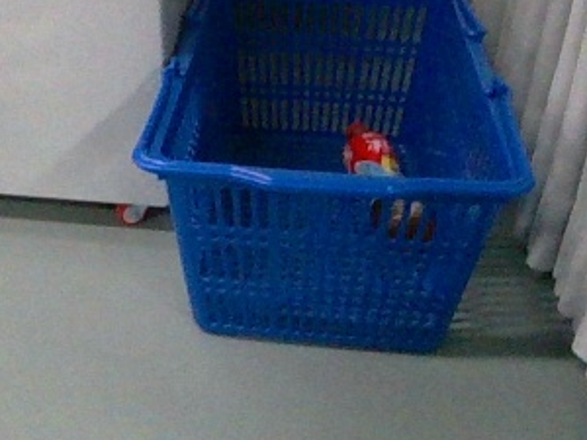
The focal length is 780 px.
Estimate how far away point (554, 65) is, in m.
0.866
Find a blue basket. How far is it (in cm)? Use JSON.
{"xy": [316, 264], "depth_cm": 75.5}
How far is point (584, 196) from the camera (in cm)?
77.3
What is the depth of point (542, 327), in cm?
82.5
